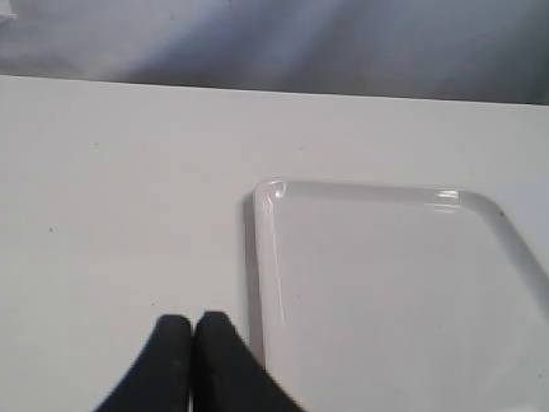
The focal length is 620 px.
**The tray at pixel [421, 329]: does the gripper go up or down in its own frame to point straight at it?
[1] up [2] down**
[2]

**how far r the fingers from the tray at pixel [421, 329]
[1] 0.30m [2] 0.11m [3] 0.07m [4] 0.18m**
[1]

